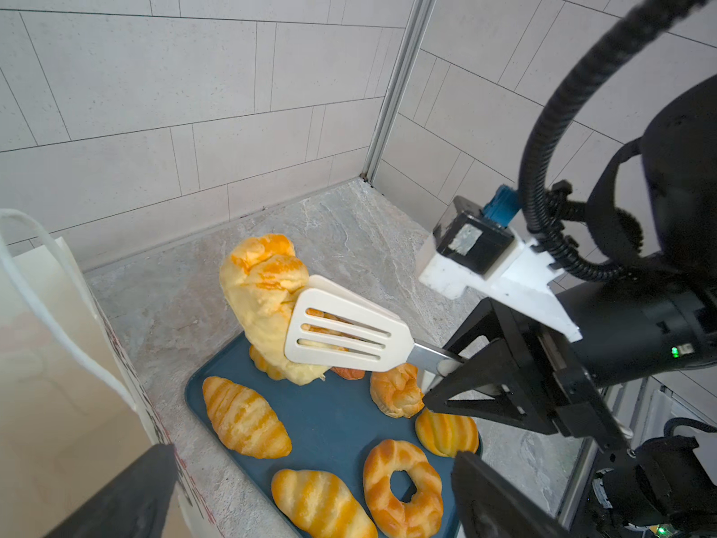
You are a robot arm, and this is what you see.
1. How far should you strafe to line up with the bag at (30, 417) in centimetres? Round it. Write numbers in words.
Left by twenty-seven centimetres.
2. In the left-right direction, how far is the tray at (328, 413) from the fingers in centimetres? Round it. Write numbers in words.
Right by two centimetres.
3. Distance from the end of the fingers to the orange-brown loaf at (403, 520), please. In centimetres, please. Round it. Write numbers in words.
Thirty-six centimetres.
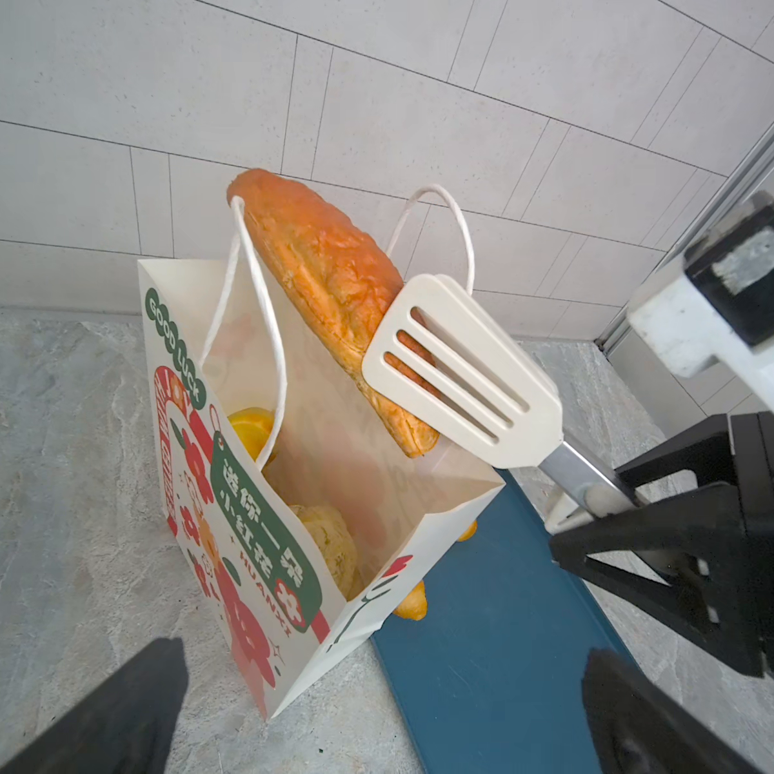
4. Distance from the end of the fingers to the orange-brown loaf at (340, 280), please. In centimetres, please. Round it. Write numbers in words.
Twelve centimetres.
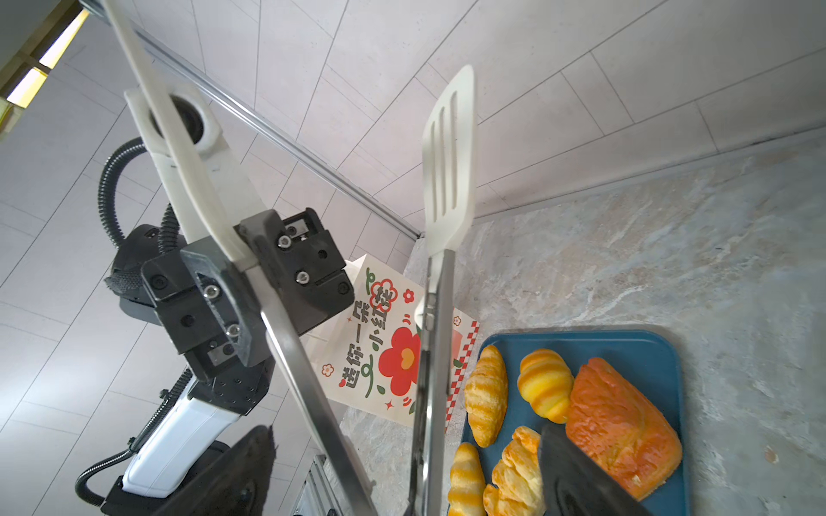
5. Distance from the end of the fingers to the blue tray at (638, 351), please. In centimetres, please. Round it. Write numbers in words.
Thirty-seven centimetres.
